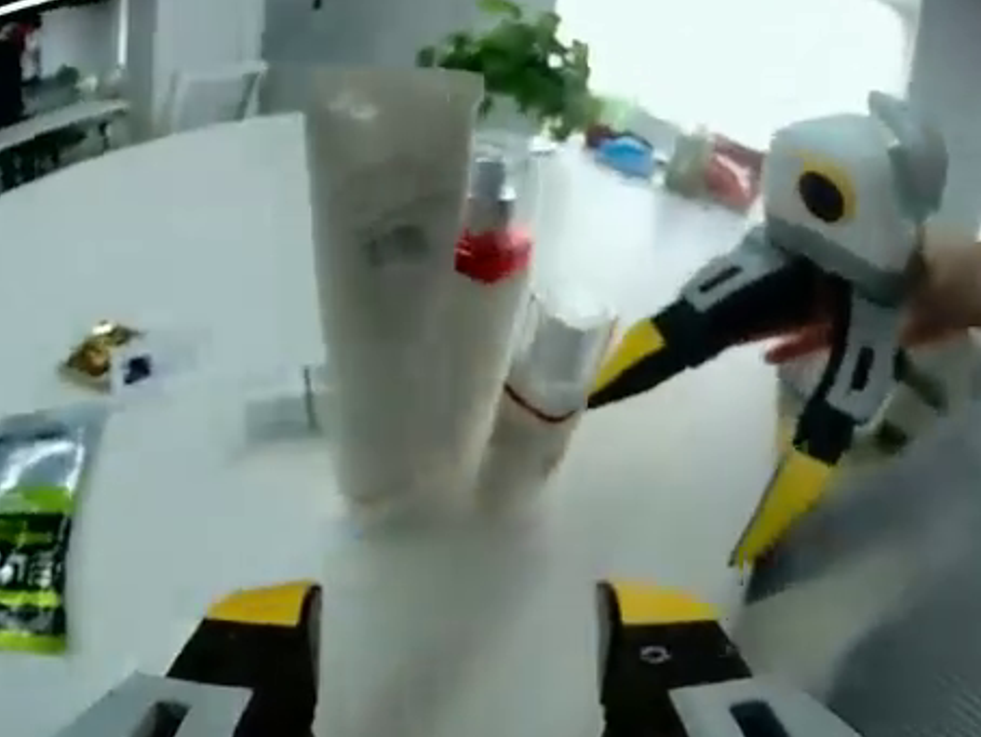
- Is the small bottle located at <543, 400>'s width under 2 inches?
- yes
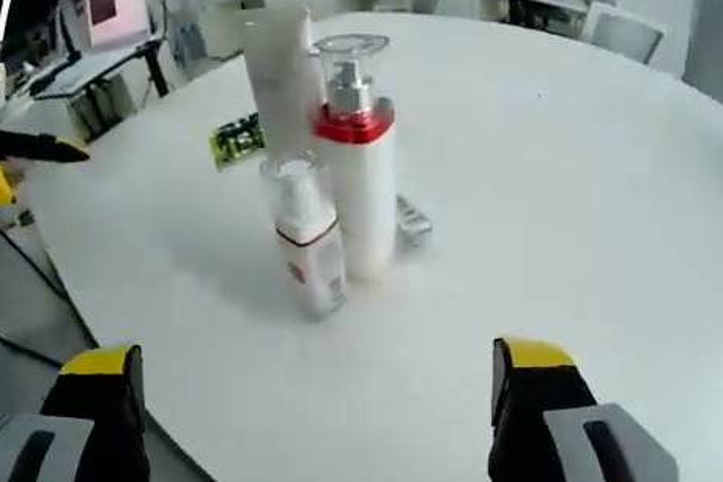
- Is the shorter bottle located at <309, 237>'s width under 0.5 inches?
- no
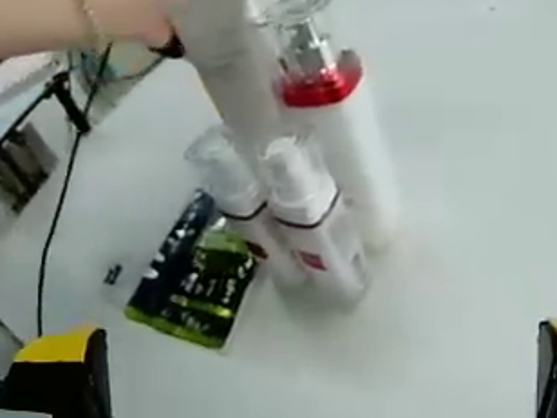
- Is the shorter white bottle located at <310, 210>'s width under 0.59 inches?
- no
